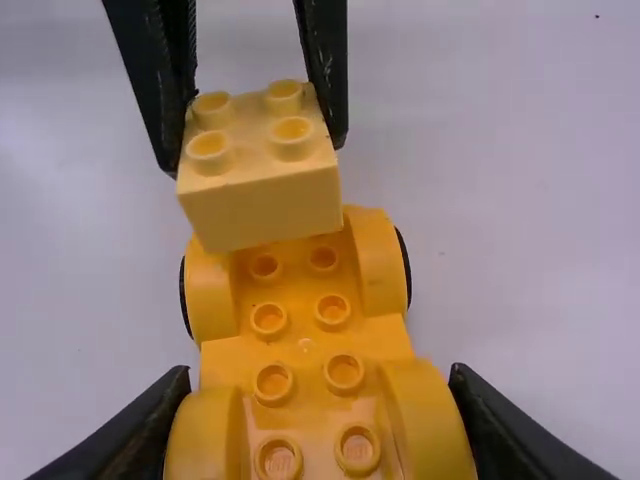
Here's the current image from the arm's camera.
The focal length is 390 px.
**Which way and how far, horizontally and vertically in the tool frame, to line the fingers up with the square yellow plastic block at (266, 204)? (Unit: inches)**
0.5in to the left; 1.8in up.

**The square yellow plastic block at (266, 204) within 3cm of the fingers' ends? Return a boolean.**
False

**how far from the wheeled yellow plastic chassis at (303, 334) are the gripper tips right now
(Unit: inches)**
0.6in.

